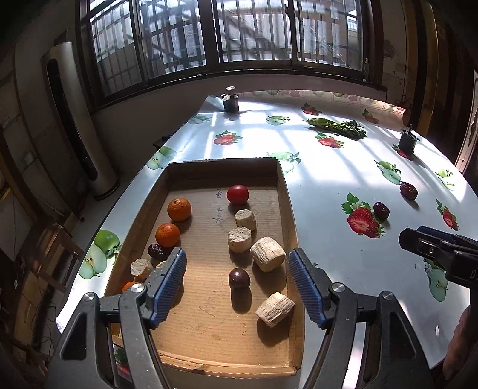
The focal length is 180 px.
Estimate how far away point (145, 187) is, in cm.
32.3
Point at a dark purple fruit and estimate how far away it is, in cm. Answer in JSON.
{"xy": [239, 278], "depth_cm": 17.0}
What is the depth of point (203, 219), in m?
0.262
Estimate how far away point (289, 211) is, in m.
0.221
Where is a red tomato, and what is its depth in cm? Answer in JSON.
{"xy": [237, 194], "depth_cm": 26.2}
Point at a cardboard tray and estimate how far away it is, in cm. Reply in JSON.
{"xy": [291, 227], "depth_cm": 20.7}
